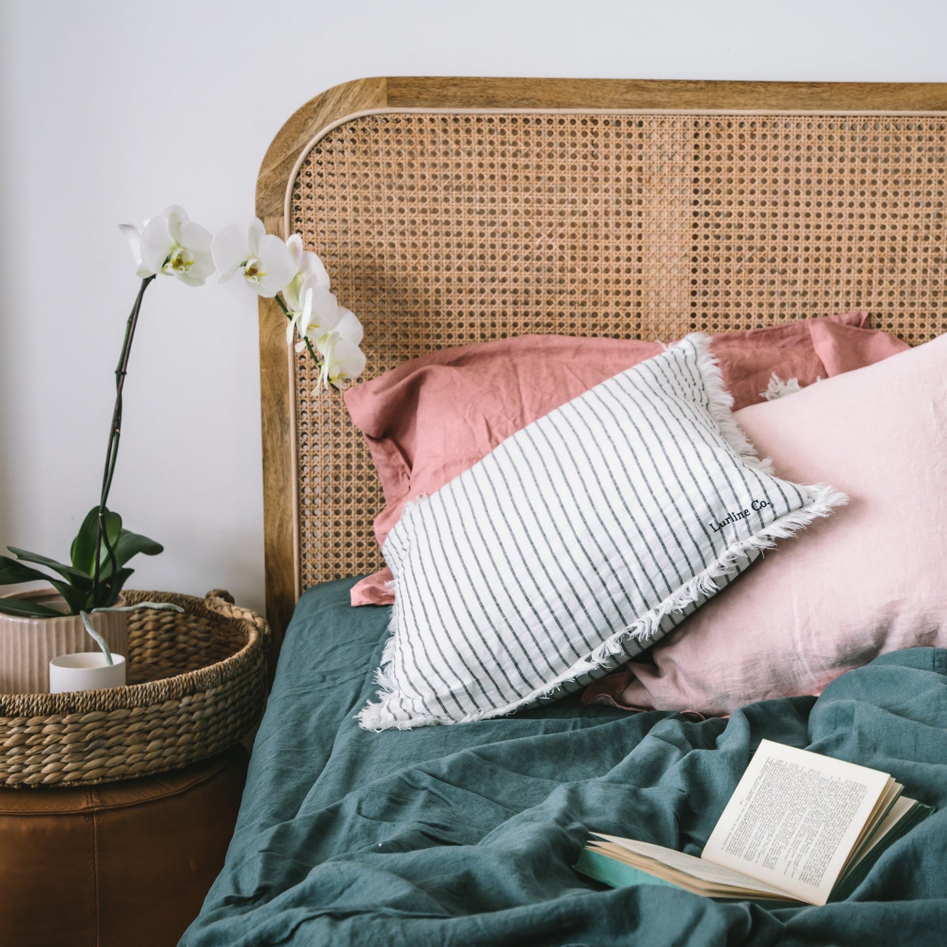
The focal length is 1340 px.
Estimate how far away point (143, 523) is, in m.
1.927
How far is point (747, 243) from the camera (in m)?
1.846
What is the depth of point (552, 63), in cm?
185.4
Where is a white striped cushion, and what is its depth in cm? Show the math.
Location: (579, 544)
Edge pixels: (359, 718), (738, 430)
Size in pixels = √((738 − 359)² + (718 − 430)²) = 476 px
Physical size ≈ 48.0 cm
Distance = focal length × physical size ÷ size in pixels = 1340 × 48.0 ÷ 476 = 135.1 cm
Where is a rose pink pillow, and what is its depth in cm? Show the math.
Location: (542, 380)
Edge pixels: (367, 440), (902, 342)
Size in pixels = √((902 − 367)² + (440 − 342)²) = 544 px
Physical size ≈ 71.3 cm
Distance = focal length × physical size ÷ size in pixels = 1340 × 71.3 ÷ 544 = 175.6 cm
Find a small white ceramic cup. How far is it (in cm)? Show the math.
Location: (85, 672)
Edge pixels: (49, 674), (124, 670)
Size in pixels = √((124 − 49)² + (674 − 670)²) = 75 px
Physical size ≈ 8.5 cm
Distance = focal length × physical size ÷ size in pixels = 1340 × 8.5 ÷ 75 = 151.9 cm
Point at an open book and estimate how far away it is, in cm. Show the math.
Location: (776, 833)
Edge pixels: (578, 870), (930, 808)
Size in pixels = √((930 − 578)² + (870 − 808)²) = 357 px
Physical size ≈ 28.3 cm
Distance = focal length × physical size ÷ size in pixels = 1340 × 28.3 ÷ 357 = 106.2 cm
